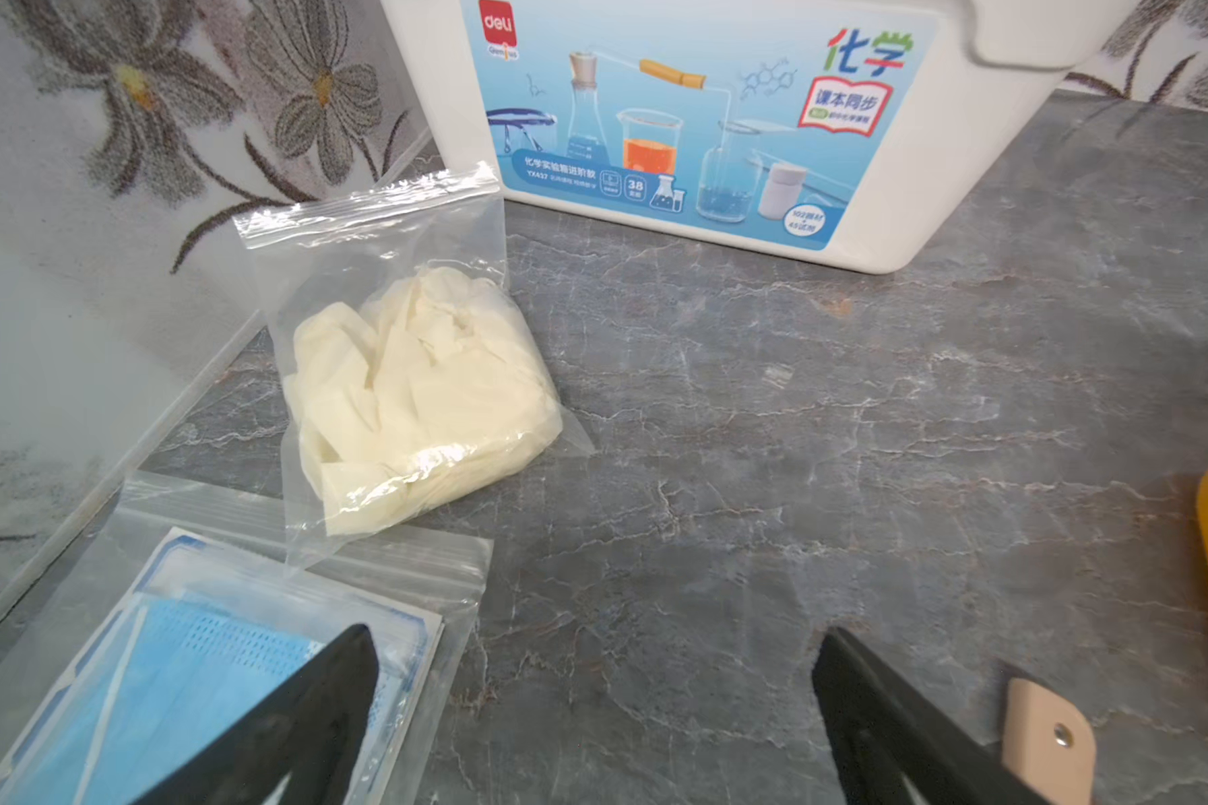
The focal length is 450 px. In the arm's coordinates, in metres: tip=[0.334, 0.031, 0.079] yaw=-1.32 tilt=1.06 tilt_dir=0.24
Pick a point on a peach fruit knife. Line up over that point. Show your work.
Peach fruit knife: pixel (1046, 739)
Where the gripper would land: (587, 677)
Error right in the image ~ 0.147 m
Error up in the image ~ -0.018 m
Image right, in the arm's axes = (cos(yaw), sin(yaw)) = (cos(-1.32), sin(-1.32)) = (0.248, -0.969)
Image up, in the arm's axes = (-sin(yaw), cos(yaw)) = (0.969, 0.248)
Move = error right * image right + error up * image up = 0.147 * (0.248, -0.969) + (-0.018) * (0.969, 0.248) = (0.019, -0.147) m
New position = tip + move = (0.334, 0.031) + (0.019, -0.147) = (0.353, -0.116) m
Distance to move = sqrt(0.019**2 + (-0.147)**2) = 0.148 m
Lined up before the move (within 0.02 m)? 0.148 >= 0.02, so no
